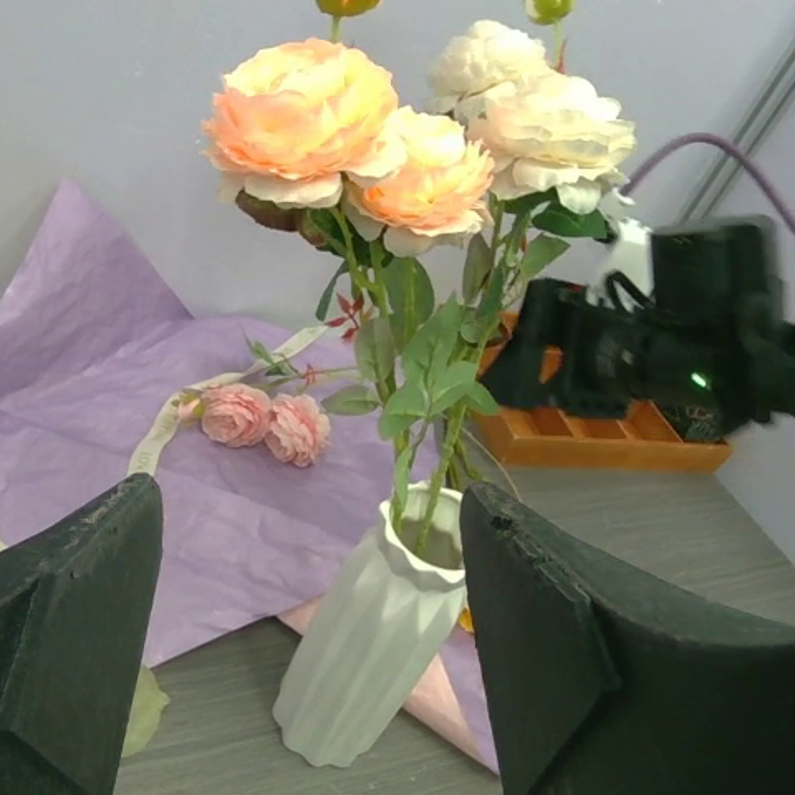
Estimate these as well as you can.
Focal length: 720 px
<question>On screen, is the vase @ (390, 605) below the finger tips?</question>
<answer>Yep.</answer>
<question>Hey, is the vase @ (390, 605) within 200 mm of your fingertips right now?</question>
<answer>Nope.</answer>
